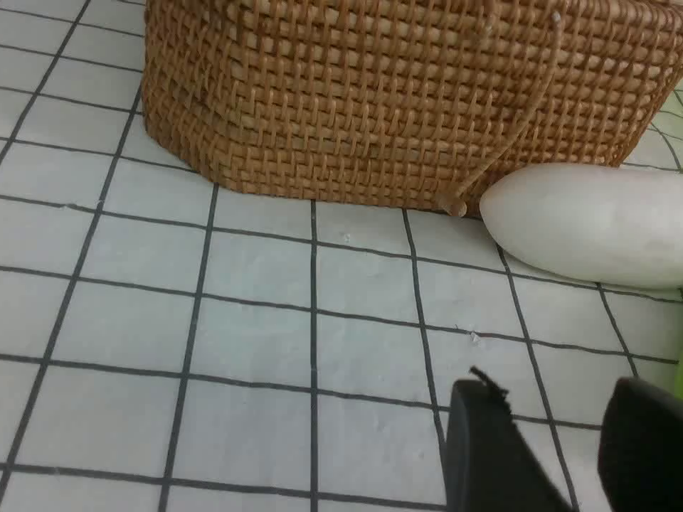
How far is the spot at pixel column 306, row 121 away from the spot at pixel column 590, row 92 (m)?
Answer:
Roughly 0.132 m.
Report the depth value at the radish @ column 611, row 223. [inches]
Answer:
11.6 in.
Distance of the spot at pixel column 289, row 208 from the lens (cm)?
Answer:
Roughly 31.7 cm.
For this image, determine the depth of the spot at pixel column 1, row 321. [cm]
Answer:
About 23.0 cm.
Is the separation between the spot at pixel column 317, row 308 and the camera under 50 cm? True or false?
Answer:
True
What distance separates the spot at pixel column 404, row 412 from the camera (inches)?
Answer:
Looks like 9.8 in.
